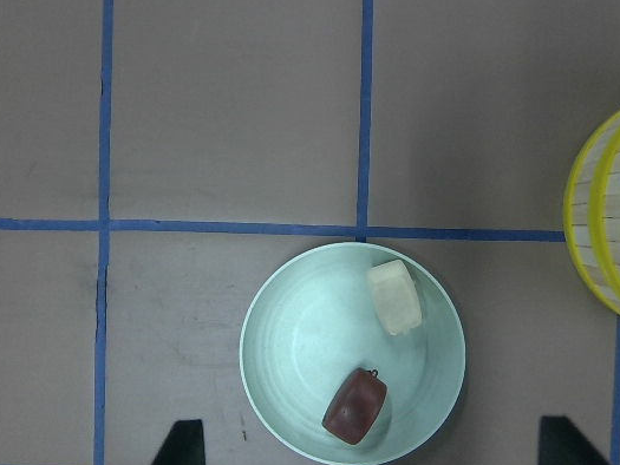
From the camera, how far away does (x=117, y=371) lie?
20.55 inches

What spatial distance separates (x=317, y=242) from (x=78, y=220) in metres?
0.226

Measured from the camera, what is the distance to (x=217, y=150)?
512 mm

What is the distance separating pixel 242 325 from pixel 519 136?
0.304 metres

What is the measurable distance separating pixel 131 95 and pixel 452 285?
347 millimetres

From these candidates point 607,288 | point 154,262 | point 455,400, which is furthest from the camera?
point 154,262

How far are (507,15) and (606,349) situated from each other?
319 millimetres

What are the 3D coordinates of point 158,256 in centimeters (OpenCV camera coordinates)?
(-14.2, 2.3, 51.7)

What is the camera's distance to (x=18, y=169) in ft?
1.717

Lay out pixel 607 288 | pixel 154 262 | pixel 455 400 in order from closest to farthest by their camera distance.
pixel 607 288
pixel 455 400
pixel 154 262

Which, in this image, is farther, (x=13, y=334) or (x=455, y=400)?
(x=13, y=334)

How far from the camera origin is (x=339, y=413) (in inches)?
18.50

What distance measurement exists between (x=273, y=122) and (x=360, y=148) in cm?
8.5

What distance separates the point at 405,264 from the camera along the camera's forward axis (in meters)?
0.484

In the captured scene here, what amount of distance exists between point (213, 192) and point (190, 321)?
0.123 m

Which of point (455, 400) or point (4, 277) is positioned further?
point (4, 277)

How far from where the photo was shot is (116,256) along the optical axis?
0.520 meters

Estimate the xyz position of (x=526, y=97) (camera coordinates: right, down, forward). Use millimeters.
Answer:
(197, -124, 493)

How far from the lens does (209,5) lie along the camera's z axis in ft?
1.671

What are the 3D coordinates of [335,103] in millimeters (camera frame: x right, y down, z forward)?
(24, -120, 504)

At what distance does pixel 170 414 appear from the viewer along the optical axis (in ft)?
1.705

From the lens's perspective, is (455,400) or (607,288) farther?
(455,400)

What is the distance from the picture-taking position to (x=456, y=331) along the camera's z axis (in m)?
0.478
